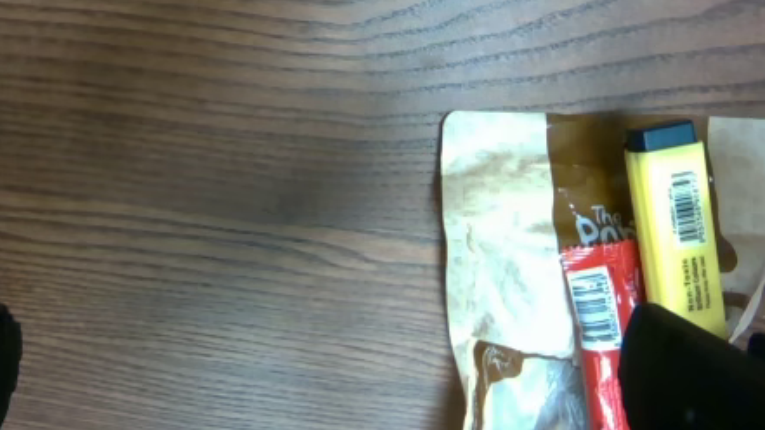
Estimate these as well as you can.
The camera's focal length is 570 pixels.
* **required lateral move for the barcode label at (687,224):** Right.
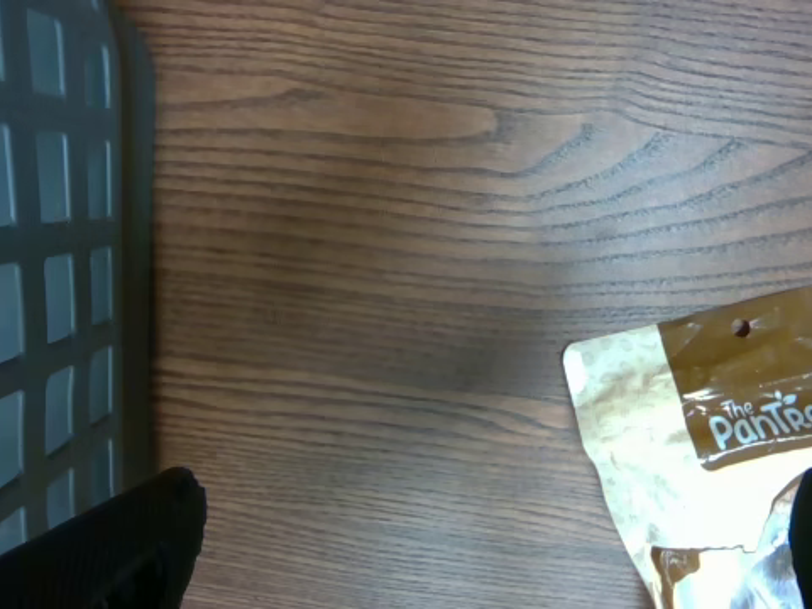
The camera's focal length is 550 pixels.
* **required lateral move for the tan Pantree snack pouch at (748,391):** Right.
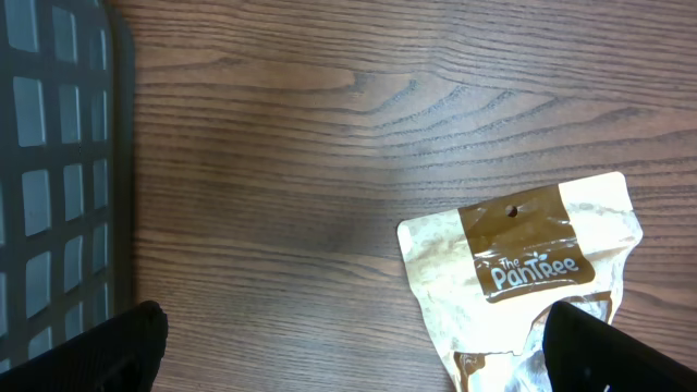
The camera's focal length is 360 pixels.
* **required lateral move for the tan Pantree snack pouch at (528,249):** Right.
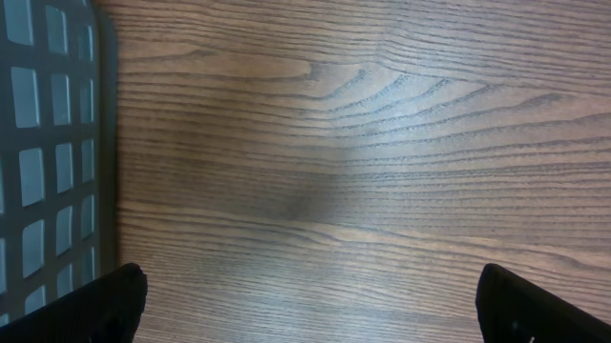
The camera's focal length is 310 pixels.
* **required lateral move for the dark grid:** Left.
